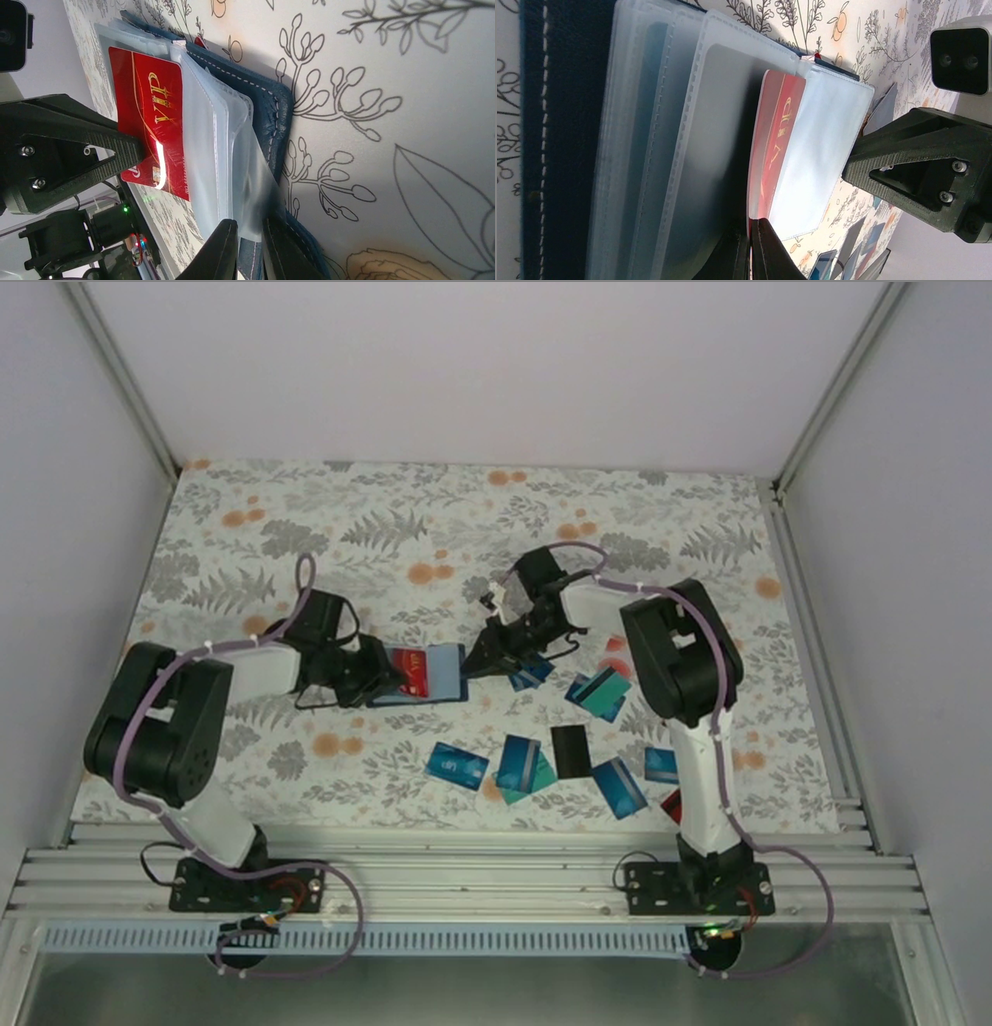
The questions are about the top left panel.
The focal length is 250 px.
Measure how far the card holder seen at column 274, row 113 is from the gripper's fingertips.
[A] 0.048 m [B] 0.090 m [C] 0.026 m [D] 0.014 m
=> A
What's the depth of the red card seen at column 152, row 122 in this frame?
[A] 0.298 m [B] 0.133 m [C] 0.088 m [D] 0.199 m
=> B
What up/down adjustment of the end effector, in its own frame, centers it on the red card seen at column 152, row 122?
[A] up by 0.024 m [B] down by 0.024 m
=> A
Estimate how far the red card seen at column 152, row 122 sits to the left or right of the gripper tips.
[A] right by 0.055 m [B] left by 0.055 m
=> B
